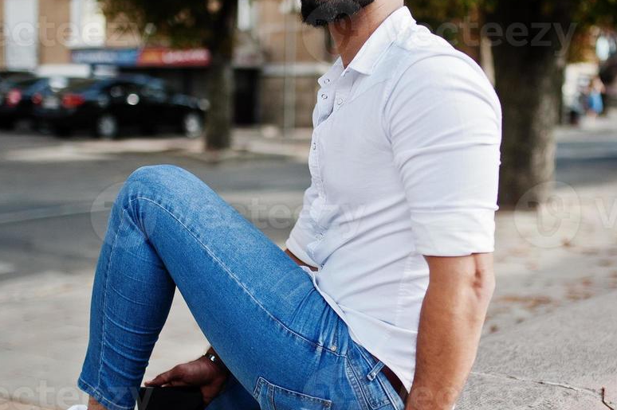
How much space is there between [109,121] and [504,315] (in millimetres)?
20262

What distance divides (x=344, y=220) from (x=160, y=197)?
476 mm

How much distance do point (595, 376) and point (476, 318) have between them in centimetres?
126

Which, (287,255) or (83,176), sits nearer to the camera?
(287,255)

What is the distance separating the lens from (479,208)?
2237 mm

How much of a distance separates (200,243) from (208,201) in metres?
0.14

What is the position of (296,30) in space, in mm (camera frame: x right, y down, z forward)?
(-392, -5892, 33139)

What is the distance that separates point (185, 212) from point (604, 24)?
10650 millimetres

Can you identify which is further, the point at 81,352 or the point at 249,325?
the point at 81,352

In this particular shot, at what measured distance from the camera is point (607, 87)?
4984 centimetres

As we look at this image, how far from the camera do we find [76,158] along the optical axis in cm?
2151

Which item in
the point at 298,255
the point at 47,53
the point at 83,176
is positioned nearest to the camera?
the point at 298,255

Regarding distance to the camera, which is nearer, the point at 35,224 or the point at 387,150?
the point at 387,150

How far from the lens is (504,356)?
3.65 metres

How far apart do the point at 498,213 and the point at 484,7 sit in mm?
2737

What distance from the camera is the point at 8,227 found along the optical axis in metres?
11.8

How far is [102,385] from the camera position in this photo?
2615mm

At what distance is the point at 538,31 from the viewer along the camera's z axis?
12309 mm

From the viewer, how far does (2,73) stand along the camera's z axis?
29.9 metres

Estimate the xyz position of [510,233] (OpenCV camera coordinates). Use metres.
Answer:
(2.43, 0.34, 11.52)

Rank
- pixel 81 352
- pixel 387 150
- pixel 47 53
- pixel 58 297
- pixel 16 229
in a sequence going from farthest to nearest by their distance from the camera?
1. pixel 47 53
2. pixel 16 229
3. pixel 58 297
4. pixel 81 352
5. pixel 387 150

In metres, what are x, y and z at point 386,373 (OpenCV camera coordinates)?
(0.20, 0.43, 2.43)

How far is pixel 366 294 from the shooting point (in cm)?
245
